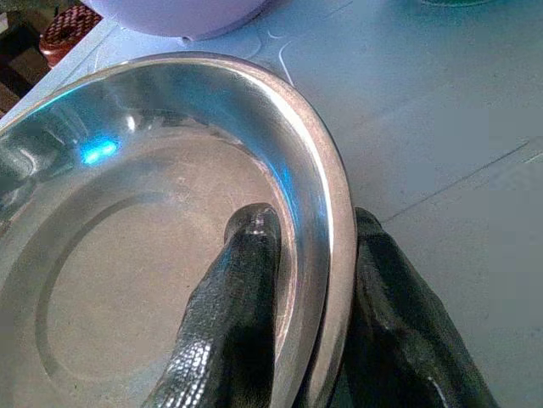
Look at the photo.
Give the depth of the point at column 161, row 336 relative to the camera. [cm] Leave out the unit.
11.1
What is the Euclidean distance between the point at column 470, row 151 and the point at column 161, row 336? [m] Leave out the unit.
0.114
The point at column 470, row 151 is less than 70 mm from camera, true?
no
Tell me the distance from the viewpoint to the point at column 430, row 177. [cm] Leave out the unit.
10.6
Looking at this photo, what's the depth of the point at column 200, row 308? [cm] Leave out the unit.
6.2
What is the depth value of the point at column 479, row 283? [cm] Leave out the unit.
8.7
